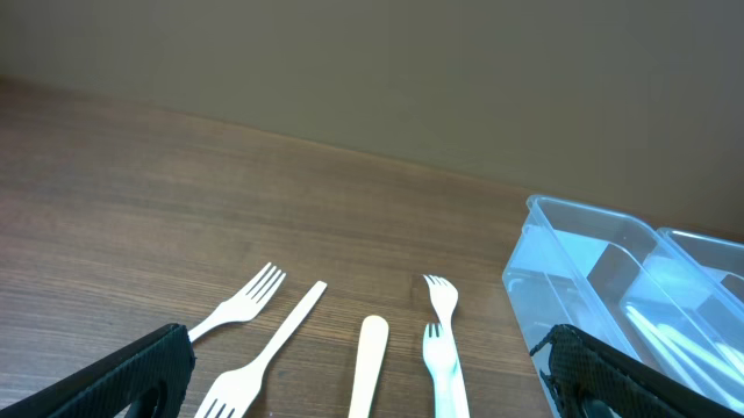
Placing a thin print of this photo face up on a lightbox and looking down, which side would the container at [600, 278] appear on: right or left?
Answer: right
Which direction in the picture, left or right, would the long white handle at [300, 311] travel if it were pushed directly away from the gripper?
Answer: left
